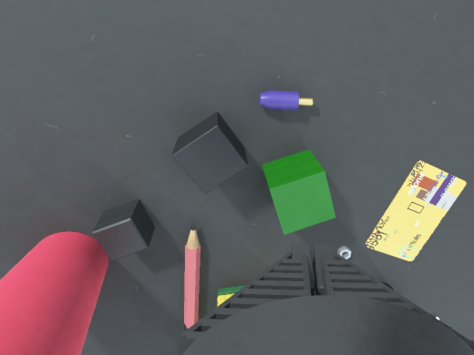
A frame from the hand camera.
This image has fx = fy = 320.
What distance is the block located at (299, 191) from the robot's fingertips?
[a] 42 millimeters
[b] 70 millimeters
Answer:
b
In the gripper frame, how far must I translate up or down so I'm aligned with the cup located at (47, 298)?
[a] 47 millimeters up
[b] 47 millimeters down
Answer:
b
In the gripper's own coordinates, how far up or down is the pencil located at (191, 278) from its approach axis?
[a] 94 millimeters down
[b] 94 millimeters up
Answer:
a
